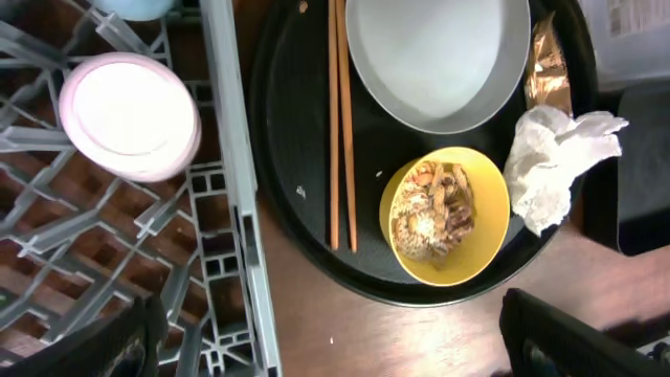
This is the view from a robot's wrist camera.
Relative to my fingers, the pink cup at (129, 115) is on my left.
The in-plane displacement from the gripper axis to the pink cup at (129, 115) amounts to 10 cm left and 3 cm up.
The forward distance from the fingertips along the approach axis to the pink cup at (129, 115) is 9 cm.
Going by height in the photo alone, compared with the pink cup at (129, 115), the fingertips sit lower.
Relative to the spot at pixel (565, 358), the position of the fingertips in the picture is higher.
